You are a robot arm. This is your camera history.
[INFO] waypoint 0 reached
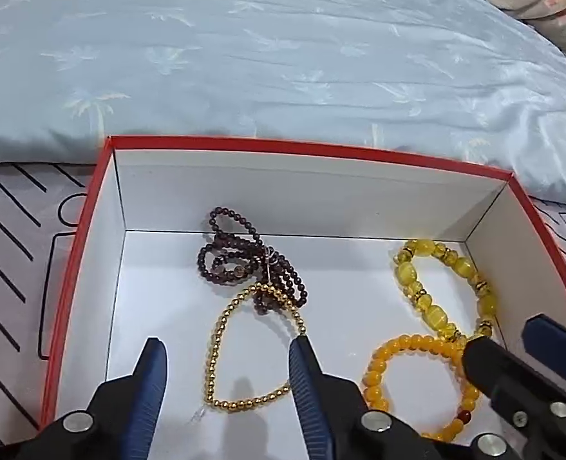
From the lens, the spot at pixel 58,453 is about 5.8 centimetres away.
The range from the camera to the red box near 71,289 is 11.6 centimetres.
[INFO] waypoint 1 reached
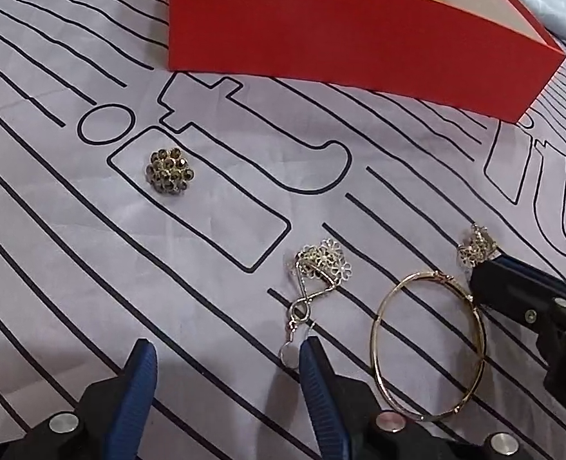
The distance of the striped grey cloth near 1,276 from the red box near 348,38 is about 18.3 centimetres.
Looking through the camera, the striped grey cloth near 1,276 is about 11.6 centimetres away.
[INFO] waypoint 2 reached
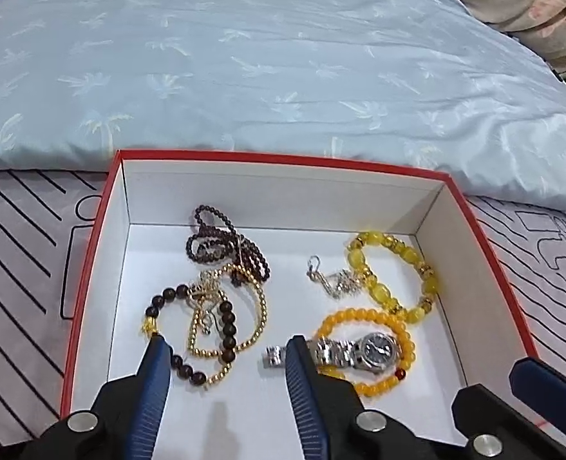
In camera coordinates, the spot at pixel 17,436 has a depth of 15.1 centimetres.
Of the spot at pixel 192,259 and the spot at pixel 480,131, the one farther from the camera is the spot at pixel 480,131.
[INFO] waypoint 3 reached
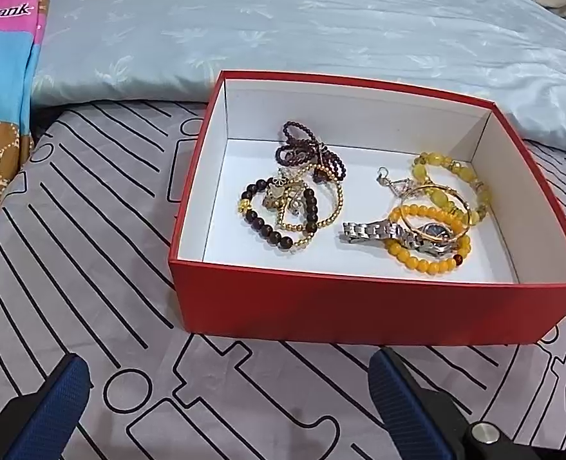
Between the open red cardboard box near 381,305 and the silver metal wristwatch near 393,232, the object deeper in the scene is the silver metal wristwatch.
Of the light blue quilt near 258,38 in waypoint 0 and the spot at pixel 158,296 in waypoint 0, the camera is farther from the light blue quilt near 258,38 in waypoint 0.
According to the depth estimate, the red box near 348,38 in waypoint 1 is 17.5 centimetres from the camera.
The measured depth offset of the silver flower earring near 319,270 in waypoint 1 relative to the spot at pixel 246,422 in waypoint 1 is 3.1 centimetres.
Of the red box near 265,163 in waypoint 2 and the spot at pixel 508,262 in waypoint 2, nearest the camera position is the red box near 265,163 in waypoint 2.
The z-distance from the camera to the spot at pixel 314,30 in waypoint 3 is 41.7 centimetres.
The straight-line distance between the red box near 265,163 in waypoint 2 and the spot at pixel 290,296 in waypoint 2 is 8.5 centimetres.
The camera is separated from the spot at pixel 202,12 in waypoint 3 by 43.8 centimetres.
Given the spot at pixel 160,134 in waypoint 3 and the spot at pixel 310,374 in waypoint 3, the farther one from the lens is the spot at pixel 160,134 in waypoint 3.
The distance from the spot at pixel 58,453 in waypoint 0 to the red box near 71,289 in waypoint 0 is 6.8 centimetres.
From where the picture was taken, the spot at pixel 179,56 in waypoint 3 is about 34.9 centimetres away.
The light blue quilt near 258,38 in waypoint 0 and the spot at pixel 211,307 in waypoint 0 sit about 24.5 centimetres from each other.
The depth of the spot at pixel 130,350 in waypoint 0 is 16.4 centimetres.
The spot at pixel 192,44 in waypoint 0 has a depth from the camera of 28.9 centimetres.
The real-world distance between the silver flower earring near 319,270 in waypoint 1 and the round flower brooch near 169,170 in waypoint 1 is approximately 6.8 centimetres.
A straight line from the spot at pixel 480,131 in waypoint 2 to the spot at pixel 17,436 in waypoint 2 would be 49.2 centimetres long.
